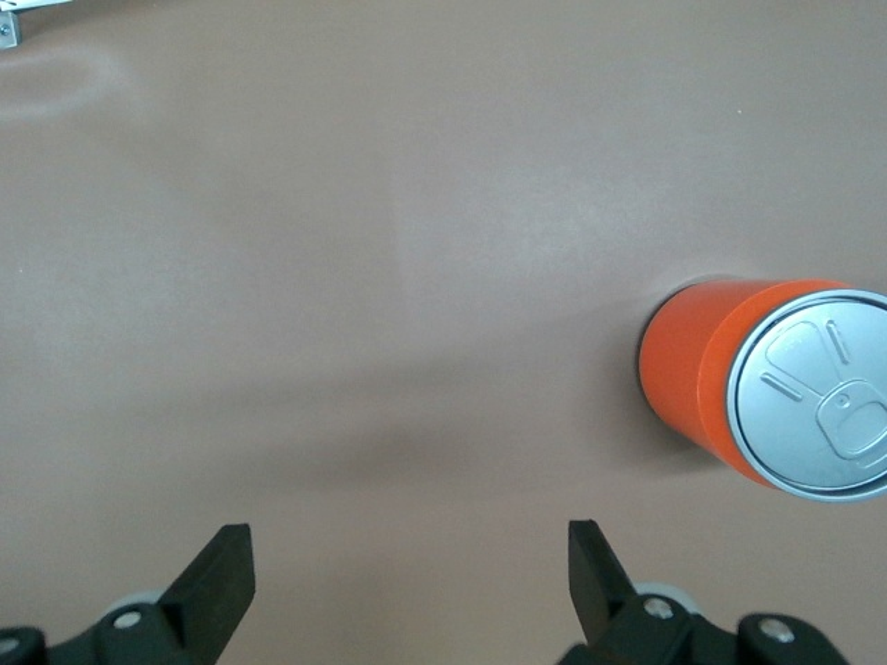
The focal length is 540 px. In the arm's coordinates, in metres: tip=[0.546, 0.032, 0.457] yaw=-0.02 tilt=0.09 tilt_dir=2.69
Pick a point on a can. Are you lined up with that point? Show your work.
Can: pixel (765, 370)
Going straight down, the gripper lands at: (467, 354)
Gap right in the image: about 0.237 m
Gap up in the image: about 0.009 m (measured parallel to the ground, though from here the point appears below the landing spot)
Image right, in the arm's axes = (cos(yaw), sin(yaw)) = (cos(-0.02), sin(-0.02)) = (1.000, -0.020)
Image up, in the arm's axes = (-sin(yaw), cos(yaw)) = (0.020, 1.000)
Move = gap right * image right + gap up * image up = 0.237 * (1.000, -0.020) + 0.009 * (0.020, 1.000) = (0.237, 0.004) m
Target = tip + move = (0.546, 0.032) + (0.237, 0.004) = (0.783, 0.036) m
Length of the move = sqrt(0.237^2 + 0.004^2) = 0.237 m
Lined up (within 0.02 m)? 0.237 >= 0.02, so no
